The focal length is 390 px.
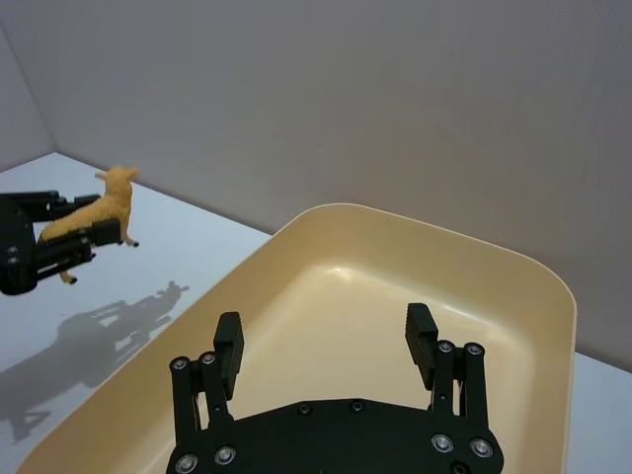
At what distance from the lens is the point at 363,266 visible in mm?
412

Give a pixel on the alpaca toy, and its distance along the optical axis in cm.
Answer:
[100, 209], 29.5 cm

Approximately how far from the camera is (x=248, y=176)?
0.468m

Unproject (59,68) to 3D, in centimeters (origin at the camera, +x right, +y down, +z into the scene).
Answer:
(-37.6, -24.9, 56.7)

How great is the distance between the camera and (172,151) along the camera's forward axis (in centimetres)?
52.6

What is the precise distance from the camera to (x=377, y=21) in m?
0.285

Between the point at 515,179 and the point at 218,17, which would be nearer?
the point at 515,179

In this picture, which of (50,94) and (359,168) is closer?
(359,168)

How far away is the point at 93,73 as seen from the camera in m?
0.526

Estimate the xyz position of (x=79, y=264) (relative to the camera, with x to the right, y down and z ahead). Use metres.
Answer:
(-0.167, 0.019, 0.274)

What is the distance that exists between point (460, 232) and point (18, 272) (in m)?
0.335

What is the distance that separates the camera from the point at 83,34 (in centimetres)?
49.0

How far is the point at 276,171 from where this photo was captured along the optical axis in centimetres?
43.8

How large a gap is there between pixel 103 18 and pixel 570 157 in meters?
0.507

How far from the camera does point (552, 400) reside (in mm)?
250

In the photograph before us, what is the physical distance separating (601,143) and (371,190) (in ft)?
0.605

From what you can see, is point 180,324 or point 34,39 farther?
point 34,39

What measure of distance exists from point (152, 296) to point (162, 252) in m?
0.076
